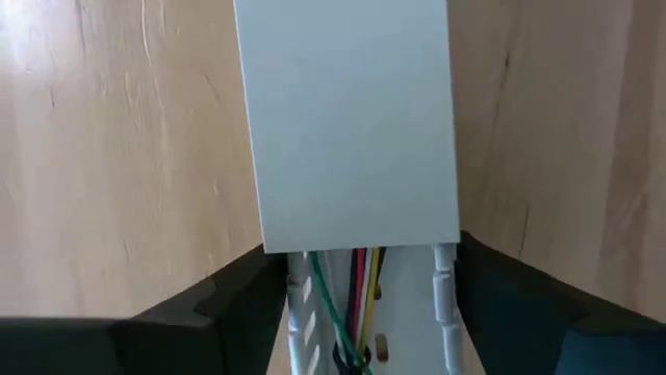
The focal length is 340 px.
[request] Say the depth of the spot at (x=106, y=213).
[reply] 0.168 meters
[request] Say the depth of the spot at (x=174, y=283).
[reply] 0.165 meters
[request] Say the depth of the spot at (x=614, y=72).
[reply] 0.118 meters
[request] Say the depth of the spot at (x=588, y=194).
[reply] 0.124 meters
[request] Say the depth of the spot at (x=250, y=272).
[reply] 0.077 meters
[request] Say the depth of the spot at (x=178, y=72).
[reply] 0.150 meters
